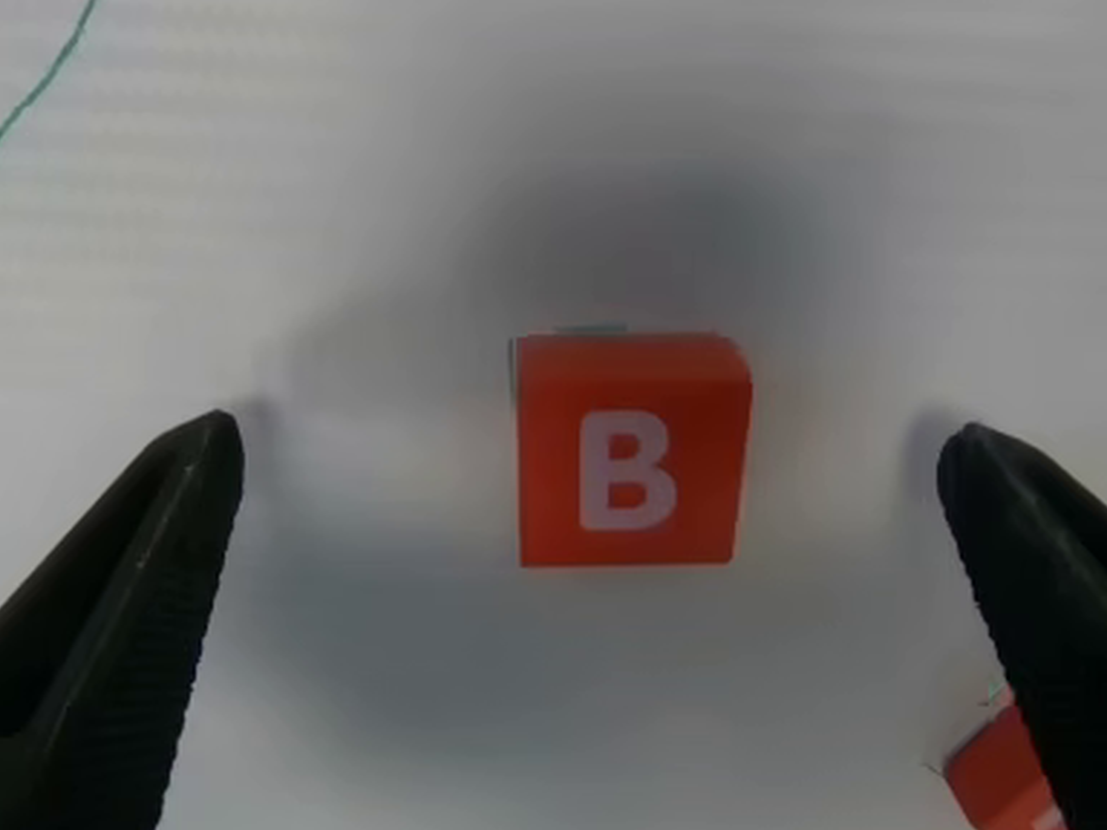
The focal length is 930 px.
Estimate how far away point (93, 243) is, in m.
0.123
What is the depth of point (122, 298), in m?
0.126
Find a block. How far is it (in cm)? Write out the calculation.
Pixel: (632, 402)
Opposite edges: (632, 335), (632, 563)
Size in pixels = 563 - 335 = 228 px
True size ≈ 3.1 cm
Depth = focal length * true size / size in pixels = 930 * 3.1 / 228 = 12.6 cm
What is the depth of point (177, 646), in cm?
10.8
